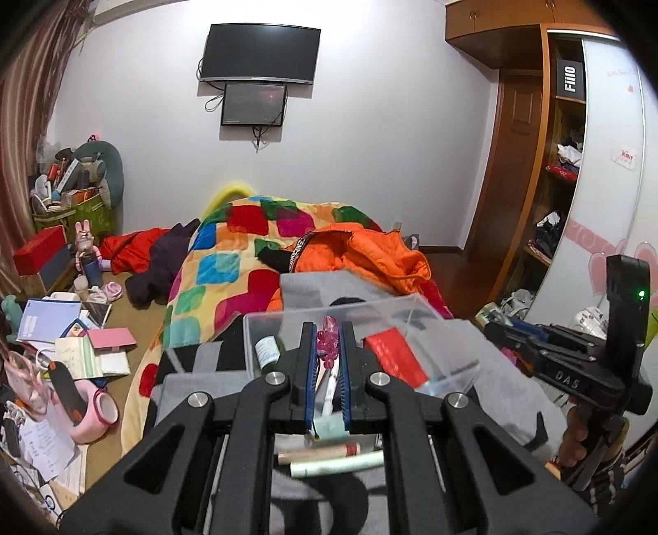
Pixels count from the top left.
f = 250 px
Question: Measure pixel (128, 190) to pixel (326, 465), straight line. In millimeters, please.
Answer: The distance is about 1981 millimeters.

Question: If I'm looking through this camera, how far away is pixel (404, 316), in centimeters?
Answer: Estimated at 38.5 centimeters.

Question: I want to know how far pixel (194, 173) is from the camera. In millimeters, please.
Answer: 1472 millimeters or so.

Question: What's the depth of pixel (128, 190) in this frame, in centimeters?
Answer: 132.8 centimeters from the camera.

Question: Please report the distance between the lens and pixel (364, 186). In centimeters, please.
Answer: 189.5 centimeters, roughly.

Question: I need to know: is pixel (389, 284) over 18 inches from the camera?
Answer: yes

